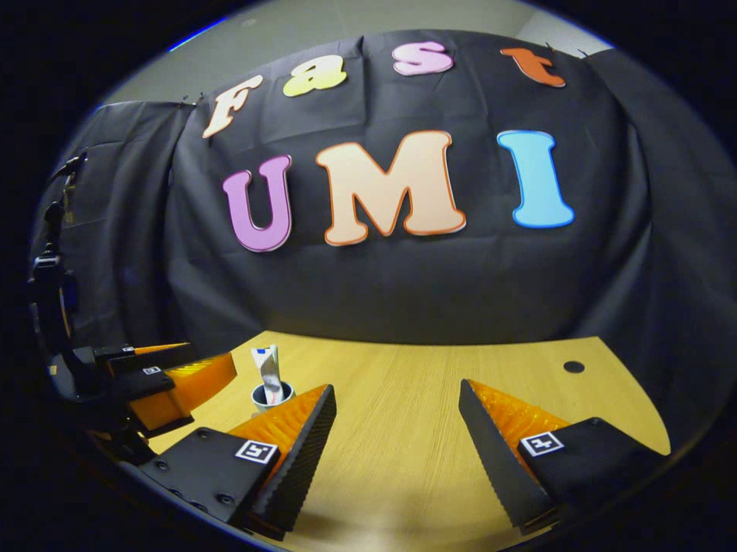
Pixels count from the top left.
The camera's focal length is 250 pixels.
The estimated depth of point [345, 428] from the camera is 48.8 cm.
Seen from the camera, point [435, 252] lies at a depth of 67.3 cm.
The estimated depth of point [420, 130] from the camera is 58.8 cm.
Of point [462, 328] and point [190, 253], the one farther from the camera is point [190, 253].
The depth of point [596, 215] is 47.7 cm.
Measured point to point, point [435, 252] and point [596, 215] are 54.3 cm apart.
